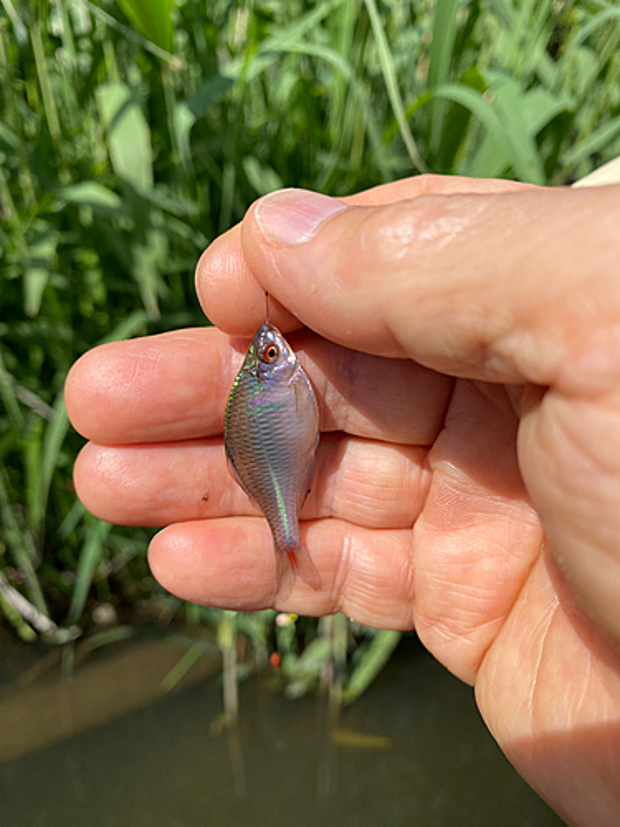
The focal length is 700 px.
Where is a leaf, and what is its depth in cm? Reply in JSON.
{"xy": [126, 134], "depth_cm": 38.1}
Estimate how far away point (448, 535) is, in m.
0.391
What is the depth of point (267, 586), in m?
0.413
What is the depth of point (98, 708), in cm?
52.9
